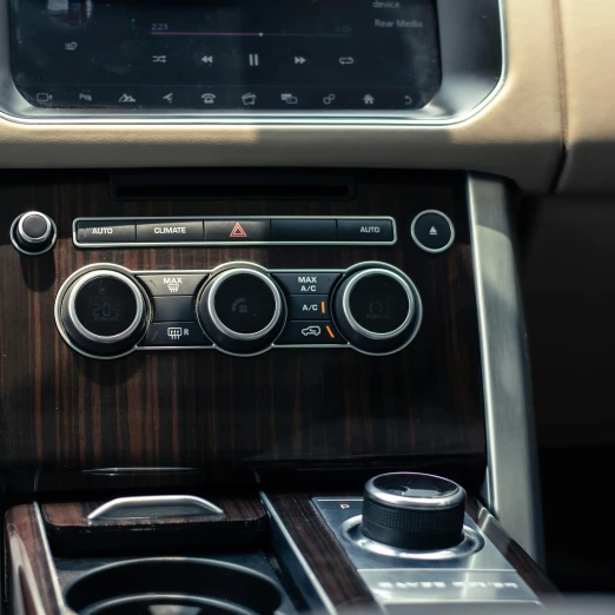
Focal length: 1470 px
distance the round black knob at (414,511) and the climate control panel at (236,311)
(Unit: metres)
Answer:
0.157 m.
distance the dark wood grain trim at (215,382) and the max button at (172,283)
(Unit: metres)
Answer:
0.060 m.
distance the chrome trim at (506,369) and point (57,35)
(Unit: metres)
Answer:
0.319 m.
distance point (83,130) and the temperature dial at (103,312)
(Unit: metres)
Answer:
0.101 m.
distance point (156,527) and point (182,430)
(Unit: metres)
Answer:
0.065 m.
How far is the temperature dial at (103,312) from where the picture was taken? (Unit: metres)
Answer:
0.799 m.
